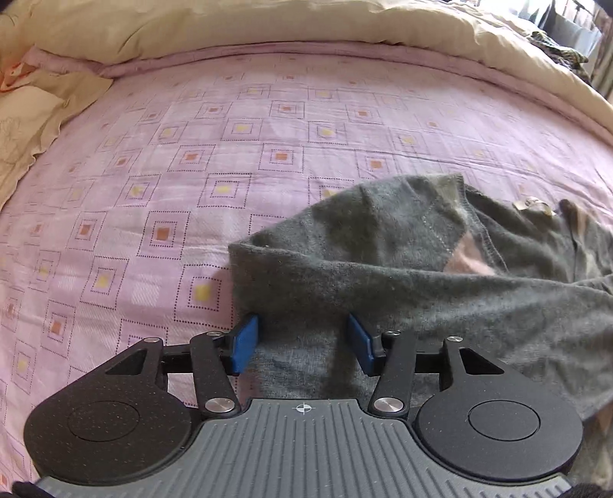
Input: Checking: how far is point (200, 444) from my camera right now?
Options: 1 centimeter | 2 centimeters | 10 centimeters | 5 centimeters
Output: 5 centimeters
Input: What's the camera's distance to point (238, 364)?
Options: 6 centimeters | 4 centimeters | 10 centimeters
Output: 10 centimeters
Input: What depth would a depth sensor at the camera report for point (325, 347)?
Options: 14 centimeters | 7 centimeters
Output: 14 centimeters
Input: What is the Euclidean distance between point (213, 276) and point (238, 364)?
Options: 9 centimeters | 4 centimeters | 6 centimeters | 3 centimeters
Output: 9 centimeters
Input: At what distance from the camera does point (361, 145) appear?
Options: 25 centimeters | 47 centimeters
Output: 25 centimeters
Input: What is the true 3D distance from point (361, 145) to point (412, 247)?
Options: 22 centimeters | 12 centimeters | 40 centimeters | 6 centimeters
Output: 12 centimeters
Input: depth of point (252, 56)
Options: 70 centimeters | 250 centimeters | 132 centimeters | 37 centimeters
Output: 37 centimeters
